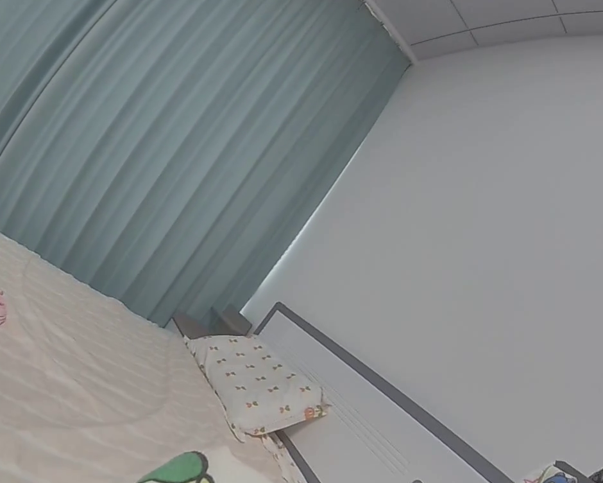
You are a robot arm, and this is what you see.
Q1. Which is further off, the surface at (420,243) or the surface at (301,20)?
A1. The surface at (301,20).

Q2. distance camera the surface at (119,24)
A2. 1.41 m.

Q3. Tell me how far into the scene the surface at (297,58) sits, measured from the camera.
A3. 1.99 m.

Q4. Who is nearer to the camera, the surface at (452,324) or the surface at (91,278)?
A4. The surface at (452,324).

Q5. The surface at (51,45) is how far from the camera?
A5. 1.24 m.

Q6. How far is it from the surface at (452,324) over to the surface at (420,243)?
A6. 0.43 m.

